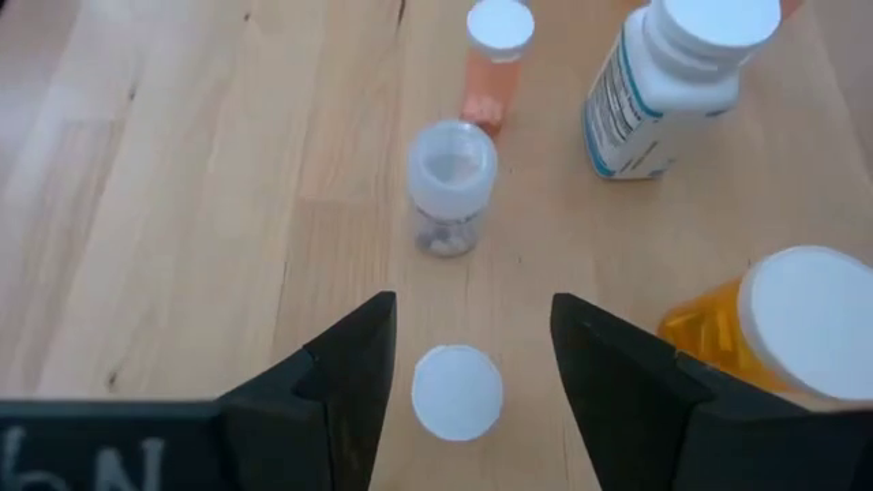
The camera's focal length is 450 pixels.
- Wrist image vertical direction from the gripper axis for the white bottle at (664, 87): up
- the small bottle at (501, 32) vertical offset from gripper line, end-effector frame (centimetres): 7.3 up
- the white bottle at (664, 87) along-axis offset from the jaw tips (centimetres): 7.6
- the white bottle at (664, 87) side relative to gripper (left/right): right
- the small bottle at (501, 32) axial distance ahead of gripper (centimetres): 9.3
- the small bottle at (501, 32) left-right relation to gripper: right
